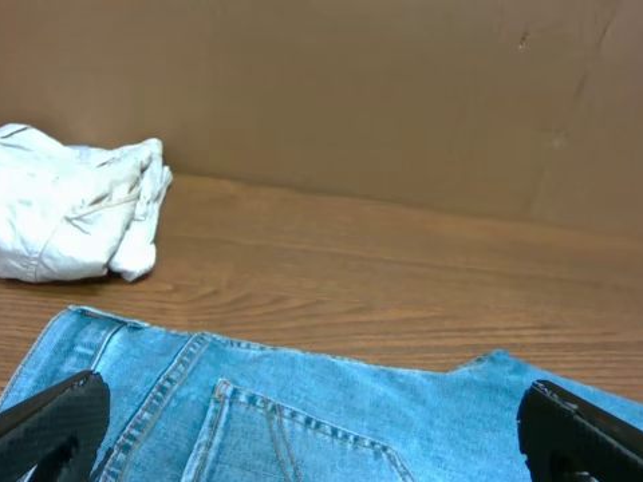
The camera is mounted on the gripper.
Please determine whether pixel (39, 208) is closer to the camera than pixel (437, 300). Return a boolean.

true

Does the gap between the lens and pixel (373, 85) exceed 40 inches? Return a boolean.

false

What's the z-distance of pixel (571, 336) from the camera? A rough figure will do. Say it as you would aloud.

sixteen inches

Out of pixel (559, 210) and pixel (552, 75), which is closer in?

pixel (552, 75)

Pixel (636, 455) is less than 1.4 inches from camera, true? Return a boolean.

false

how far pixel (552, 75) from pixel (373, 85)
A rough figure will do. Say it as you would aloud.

nine inches

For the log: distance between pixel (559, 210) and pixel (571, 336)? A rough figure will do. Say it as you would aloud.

twelve inches

